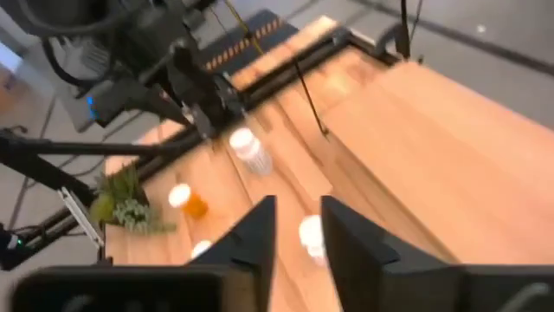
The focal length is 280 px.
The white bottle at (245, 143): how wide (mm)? 44 millimetres
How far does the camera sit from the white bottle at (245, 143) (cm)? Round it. 49 centimetres
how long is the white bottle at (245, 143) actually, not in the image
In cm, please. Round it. 11 centimetres
